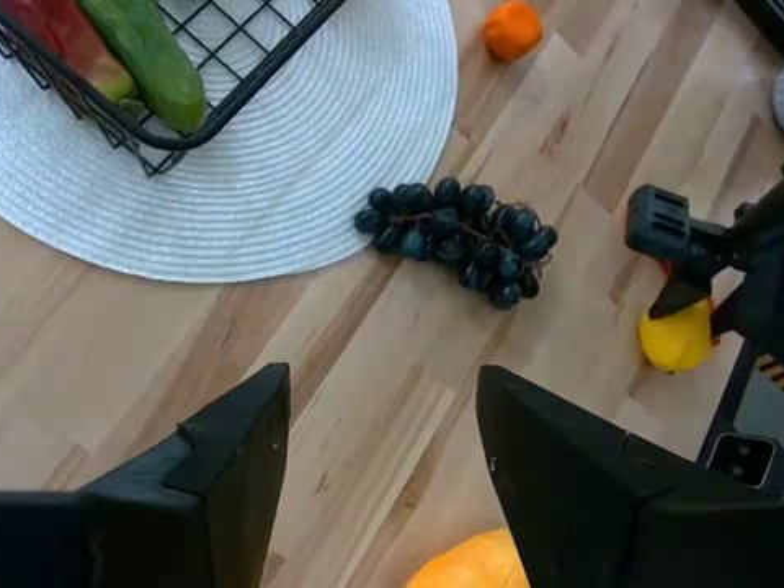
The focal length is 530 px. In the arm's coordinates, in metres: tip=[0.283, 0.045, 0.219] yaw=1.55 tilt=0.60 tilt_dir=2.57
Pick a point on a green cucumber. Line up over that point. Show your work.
Green cucumber: pixel (146, 66)
Where the gripper would land: (236, 384)
Gap right in the picture ≈ -0.062 m
Gap up in the picture ≈ 0.180 m
Picture right, in the arm's axes = (cos(yaw), sin(yaw)) = (cos(1.55), sin(1.55)) = (0.021, 1.000)
Picture up, in the arm's axes = (-sin(yaw), cos(yaw)) = (-1.000, 0.021)
Move = gap right × picture right + gap up × picture up = -0.062 × (0.021, 1.000) + 0.180 × (-1.000, 0.021) = (-0.181, -0.058) m
Target = tip + move = (0.283, 0.045) + (-0.181, -0.058) = (0.102, -0.013) m
Length of the move = √((-0.181)² + (-0.058)²) = 0.190 m
Already lined up (within 0.02 m)? 0.190 ≥ 0.02, so no
